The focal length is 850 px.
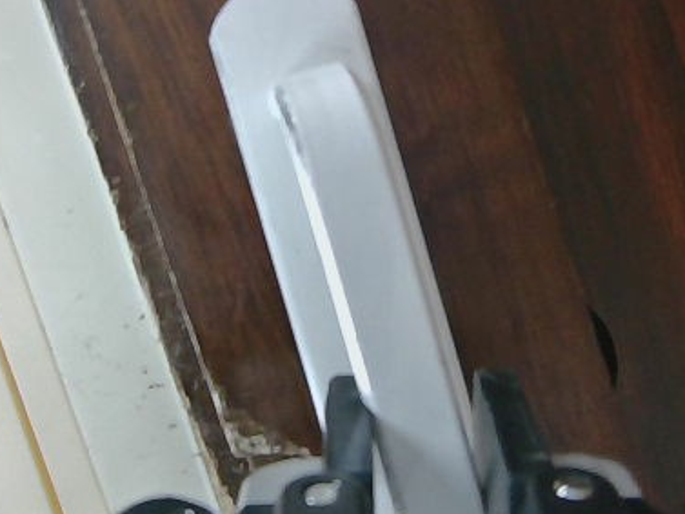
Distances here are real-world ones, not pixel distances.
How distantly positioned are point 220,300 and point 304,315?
0.02 meters

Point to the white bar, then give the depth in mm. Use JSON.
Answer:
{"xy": [351, 238], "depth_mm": 139}

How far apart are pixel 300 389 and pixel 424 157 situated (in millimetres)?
53

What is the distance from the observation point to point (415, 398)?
0.460 feet

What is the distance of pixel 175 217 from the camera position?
170 millimetres

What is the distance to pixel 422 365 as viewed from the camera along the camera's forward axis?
140 millimetres

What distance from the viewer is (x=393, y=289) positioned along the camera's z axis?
14.0 cm

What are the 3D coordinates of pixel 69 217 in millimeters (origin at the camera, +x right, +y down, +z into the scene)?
(-71, -11, 224)

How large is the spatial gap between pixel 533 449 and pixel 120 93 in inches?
4.06

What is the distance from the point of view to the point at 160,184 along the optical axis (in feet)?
0.56

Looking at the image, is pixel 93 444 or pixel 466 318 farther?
pixel 93 444

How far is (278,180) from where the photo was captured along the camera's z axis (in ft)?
0.52

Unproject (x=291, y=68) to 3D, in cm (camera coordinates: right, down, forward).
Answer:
(-1.0, -3.6, 15.9)

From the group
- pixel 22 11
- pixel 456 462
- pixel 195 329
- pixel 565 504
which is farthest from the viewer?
pixel 22 11

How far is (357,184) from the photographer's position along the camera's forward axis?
0.14 m

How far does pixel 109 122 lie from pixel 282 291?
8.4cm

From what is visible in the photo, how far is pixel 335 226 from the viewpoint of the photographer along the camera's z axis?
13.9 centimetres
